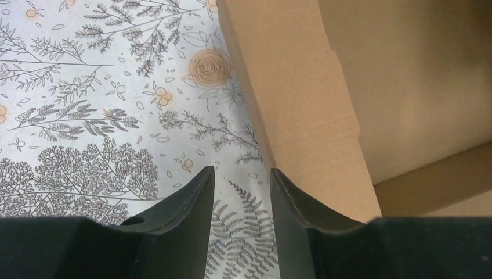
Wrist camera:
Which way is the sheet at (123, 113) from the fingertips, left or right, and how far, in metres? left 0.111 m
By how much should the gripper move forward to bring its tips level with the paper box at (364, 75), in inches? 4.5 in
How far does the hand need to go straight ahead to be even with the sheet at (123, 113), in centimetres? 8.5 cm
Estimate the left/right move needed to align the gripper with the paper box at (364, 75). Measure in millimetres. right 111 mm
